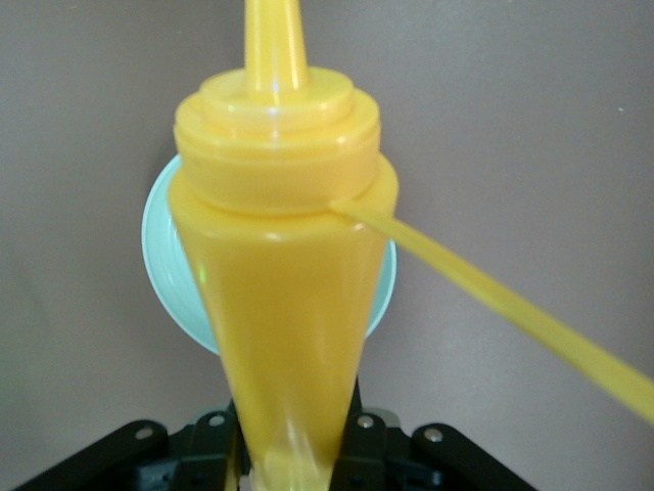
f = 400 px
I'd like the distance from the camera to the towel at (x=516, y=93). I can't find the towel in this picture.
Is the surface at (x=315, y=216) nearer the camera than the surface at (x=177, y=382) is? Yes or no? yes
Locate a round mint green plate and estimate the distance from the camera (meters). (x=162, y=268), 0.328 metres
does the surface at (x=479, y=327) sit closer to the lens than the surface at (x=307, y=356) does
Yes or no? no
Where in the image do you see the yellow plastic squeeze bottle, and how far from the camera (in meters)? (x=281, y=285), 0.073 metres
